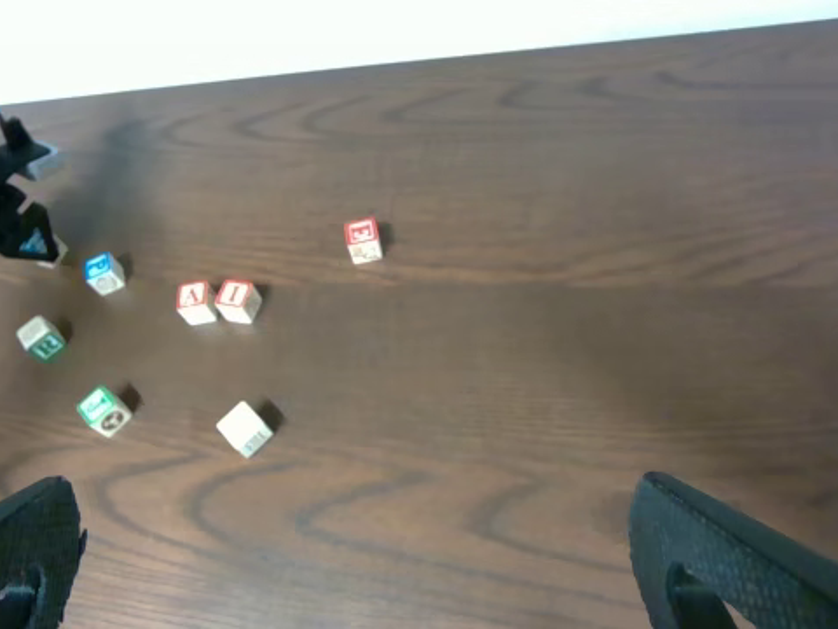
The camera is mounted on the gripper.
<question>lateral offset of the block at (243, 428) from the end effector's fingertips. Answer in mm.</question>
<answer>Roughly 87 mm left.</answer>
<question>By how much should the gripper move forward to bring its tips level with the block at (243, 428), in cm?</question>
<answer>About 31.7 cm along the axis.</answer>
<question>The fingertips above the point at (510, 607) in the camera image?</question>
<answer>Yes.</answer>
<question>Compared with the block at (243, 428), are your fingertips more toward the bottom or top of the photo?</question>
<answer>The fingertips are closer to the bottom edge than the block at (243, 428).</answer>
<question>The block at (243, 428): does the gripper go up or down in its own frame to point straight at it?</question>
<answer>It's down in the gripper's frame.</answer>
